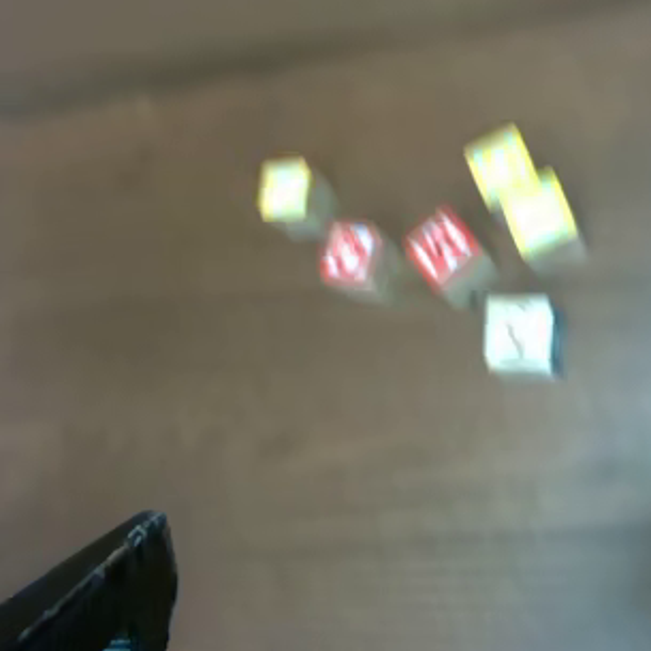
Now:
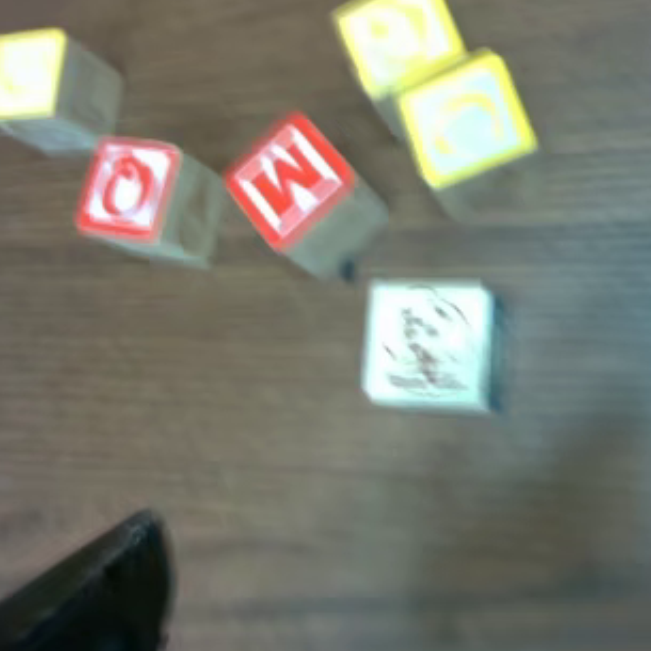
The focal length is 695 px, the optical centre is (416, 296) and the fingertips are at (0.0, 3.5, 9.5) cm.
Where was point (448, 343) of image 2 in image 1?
[529, 334]
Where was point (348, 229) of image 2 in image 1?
[474, 280]
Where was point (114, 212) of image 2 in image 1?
[344, 270]
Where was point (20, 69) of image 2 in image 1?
[284, 187]
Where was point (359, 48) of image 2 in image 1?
[477, 169]
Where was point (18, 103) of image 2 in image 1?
[284, 209]
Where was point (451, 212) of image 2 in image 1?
[533, 268]
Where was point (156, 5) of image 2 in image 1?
[355, 142]
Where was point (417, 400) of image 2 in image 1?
[514, 370]
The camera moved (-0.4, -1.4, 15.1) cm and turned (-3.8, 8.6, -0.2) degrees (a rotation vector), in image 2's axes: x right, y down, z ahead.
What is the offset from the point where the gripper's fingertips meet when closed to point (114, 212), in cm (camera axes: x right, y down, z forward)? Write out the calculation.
Same point in image 1: (344, 270)
Lens distortion: small
With the camera's turn undone = (344, 270) rotated by (3.8, -8.6, 0.2) degrees = (236, 222)
Shift in x = 236 - 114 = 122 px
Pixels from centre = 236 - 416 = -180 px
Depth = (focal length * move right - pixels from centre * move ahead) / shift = (695 * (-0.4) - (-180) * 15.1) / 122 = (-278 - (-2718)) / 122 = 2440 / 122 = 20.0 cm
Right of the camera = (x - centre x) * depth / focal length = (114 - 416) * 20.0 / 695 = -8.7 cm
Down from the camera = (y - centre y) * depth / focal length = (212 - 296) * 20.0 / 695 = -2.4 cm
From the fingertips = (right, down, depth) - fingertips = (-8.7, -2.4, 20.0) - (0.0, 3.5, 9.5) = (-8.7, -5.9, 10.5) cm
If I closed now, would that point be between the fingertips? no
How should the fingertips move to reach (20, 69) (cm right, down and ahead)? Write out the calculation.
Same point in image 1: (284, 187)
Lens distortion: small
With the camera's turn undone = (284, 187) rotated by (3.8, -8.6, 0.2) degrees = (170, 133)
Shift in x = 170 - 20 = 150 px
Pixels from centre = 170 - 416 = -246 px
Depth = (focal length * move right - pixels from centre * move ahead) / shift = (695 * (-0.4) - (-246) * 15.1) / 150 = (-278 - (-3714.6)) / 150 = 3436.6 / 150 = 22.9 cm
Right of the camera: about -13.2 cm
Down from the camera: about -7.6 cm
From the fingertips = (right, down, depth) - fingertips = (-13.2, -7.6, 22.9) - (0.0, 3.5, 9.5) = (-13.2, -11.1, 13.4) cm
If I closed now, would that point be between the fingertips? no
